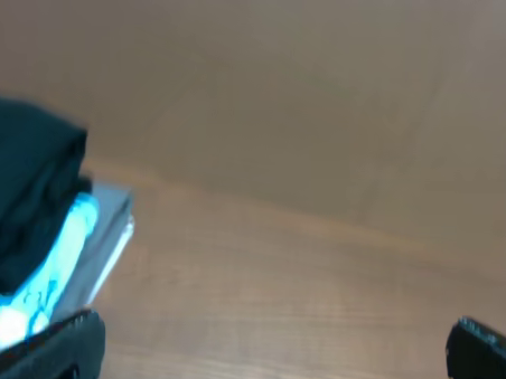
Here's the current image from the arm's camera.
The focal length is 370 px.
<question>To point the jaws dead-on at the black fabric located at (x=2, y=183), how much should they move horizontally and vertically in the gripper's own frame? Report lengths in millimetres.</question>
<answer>236 millimetres to the left, 49 millimetres down</answer>
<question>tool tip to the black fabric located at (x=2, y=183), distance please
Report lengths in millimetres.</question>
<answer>about 321 millimetres</answer>
